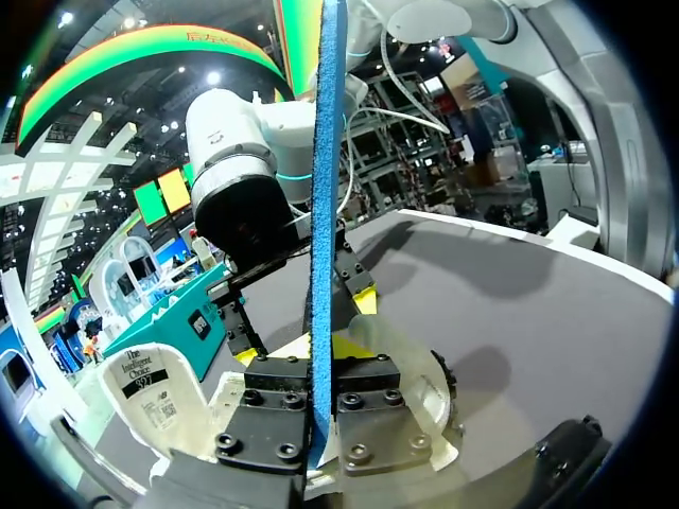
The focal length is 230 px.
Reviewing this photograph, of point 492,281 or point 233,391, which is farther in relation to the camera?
point 492,281

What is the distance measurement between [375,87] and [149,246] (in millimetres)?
6700

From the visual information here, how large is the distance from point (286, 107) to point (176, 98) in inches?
237.12

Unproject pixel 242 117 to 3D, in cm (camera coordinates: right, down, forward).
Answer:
(-10.7, -16.4, 21.8)

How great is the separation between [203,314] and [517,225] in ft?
7.42

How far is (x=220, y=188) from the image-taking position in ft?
0.40

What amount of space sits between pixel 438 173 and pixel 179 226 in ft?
22.96

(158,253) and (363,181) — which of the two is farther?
(158,253)

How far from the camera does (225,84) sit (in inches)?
156.58

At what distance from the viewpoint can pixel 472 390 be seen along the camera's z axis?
0.14 meters

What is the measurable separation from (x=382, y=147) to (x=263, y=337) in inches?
88.86

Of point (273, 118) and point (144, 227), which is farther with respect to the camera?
point (144, 227)

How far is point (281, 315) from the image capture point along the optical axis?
45.2 centimetres

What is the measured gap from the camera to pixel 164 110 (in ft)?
11.64

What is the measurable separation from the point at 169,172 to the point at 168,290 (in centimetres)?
368.2

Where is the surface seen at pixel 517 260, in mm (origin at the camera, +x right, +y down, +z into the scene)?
(271, 9, 246)

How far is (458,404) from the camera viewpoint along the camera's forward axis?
0.428ft

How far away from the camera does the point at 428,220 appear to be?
605 mm

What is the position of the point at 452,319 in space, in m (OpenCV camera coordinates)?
(0.140, 0.077, 0.227)

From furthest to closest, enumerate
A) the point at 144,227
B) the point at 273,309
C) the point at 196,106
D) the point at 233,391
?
the point at 144,227 > the point at 273,309 > the point at 196,106 > the point at 233,391

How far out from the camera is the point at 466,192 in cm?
237.9

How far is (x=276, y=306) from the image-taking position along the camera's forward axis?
51.2cm

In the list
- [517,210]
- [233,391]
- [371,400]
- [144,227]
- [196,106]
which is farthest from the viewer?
[144,227]
